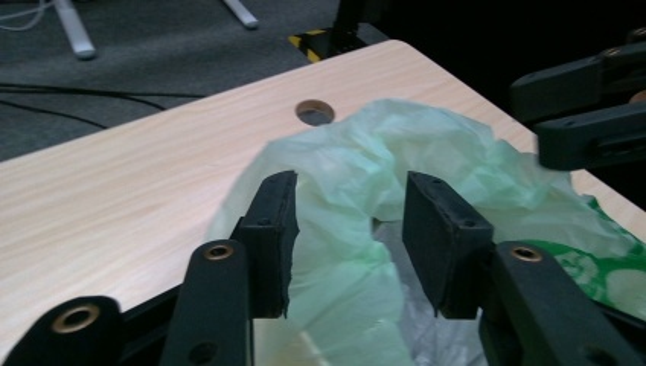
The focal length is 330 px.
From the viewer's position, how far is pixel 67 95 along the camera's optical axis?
1214 mm

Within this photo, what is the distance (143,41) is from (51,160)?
4.698ft

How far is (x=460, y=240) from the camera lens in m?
0.072

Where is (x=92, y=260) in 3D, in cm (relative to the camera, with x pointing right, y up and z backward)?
(-18.5, -6.1, -26.2)

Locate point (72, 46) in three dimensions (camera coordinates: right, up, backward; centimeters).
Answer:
(-103.3, 56.4, -135.2)

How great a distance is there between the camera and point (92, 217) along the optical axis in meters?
0.284

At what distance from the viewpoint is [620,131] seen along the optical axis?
13.4cm

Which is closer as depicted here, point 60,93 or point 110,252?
point 110,252

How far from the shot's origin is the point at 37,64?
128.3 centimetres

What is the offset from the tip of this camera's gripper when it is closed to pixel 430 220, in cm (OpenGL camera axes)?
(1.8, -0.2, 2.8)

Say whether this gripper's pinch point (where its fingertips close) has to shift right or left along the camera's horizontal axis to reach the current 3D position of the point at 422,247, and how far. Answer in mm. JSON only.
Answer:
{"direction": "right", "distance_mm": 18}

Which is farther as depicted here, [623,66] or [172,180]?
[172,180]

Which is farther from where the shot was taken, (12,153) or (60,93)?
(60,93)

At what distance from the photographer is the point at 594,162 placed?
0.142 metres

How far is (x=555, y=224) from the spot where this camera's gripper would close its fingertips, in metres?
0.135

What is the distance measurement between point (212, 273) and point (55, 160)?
34.4cm

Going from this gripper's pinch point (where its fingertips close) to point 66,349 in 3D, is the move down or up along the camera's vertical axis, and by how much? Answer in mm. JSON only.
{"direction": "down", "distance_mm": 17}

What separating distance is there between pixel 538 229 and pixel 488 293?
0.140 m

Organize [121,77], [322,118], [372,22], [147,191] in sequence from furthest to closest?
[372,22] → [121,77] → [322,118] → [147,191]

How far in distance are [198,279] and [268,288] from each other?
0.066ft

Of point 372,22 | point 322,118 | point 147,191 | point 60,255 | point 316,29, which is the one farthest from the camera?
point 316,29

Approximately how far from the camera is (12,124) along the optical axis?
3.603 ft

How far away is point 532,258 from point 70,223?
0.332 metres

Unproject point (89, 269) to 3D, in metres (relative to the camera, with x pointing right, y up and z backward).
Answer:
(-0.184, -0.067, -0.258)

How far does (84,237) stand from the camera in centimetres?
27.2

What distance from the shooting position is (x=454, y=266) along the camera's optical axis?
74 millimetres

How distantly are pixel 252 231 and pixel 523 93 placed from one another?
174 millimetres
